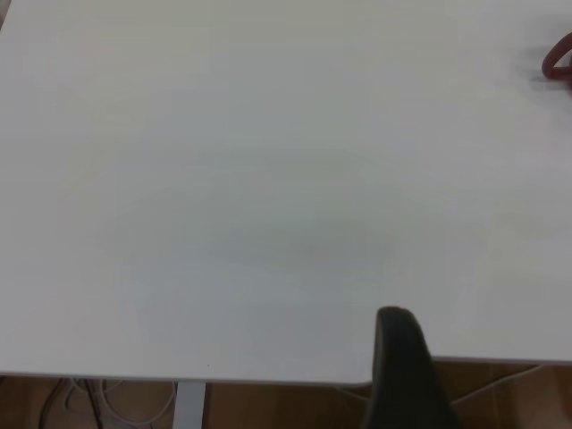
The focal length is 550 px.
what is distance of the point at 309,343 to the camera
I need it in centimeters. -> Somewhere near 46.6 centimeters.
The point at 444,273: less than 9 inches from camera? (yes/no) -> No.
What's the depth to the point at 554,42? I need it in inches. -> The camera is 23.8 inches from the point at 554,42.
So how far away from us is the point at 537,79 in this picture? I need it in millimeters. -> The camera is 583 millimeters from the point at 537,79.
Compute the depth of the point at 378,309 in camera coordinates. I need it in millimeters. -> Its depth is about 470 millimeters.
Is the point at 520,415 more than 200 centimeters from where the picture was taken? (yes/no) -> No.
